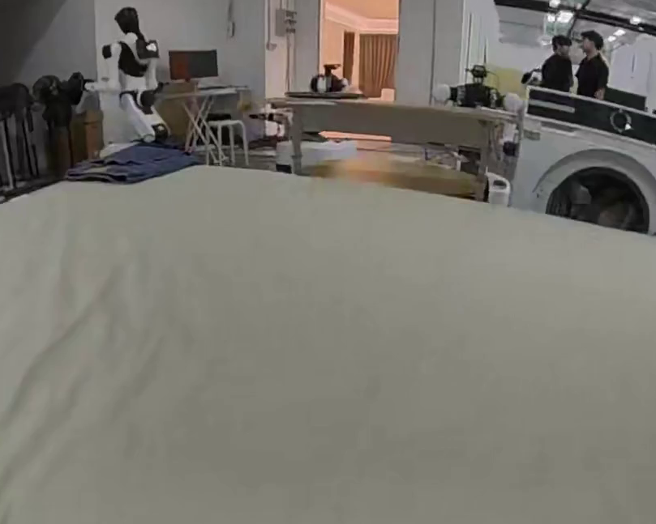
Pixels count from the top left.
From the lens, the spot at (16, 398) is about 28.3 centimetres away.
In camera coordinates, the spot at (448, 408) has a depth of 29.7 centimetres.
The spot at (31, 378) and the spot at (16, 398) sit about 2.6 centimetres from each other.
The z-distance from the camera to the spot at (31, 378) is 30.7 centimetres.
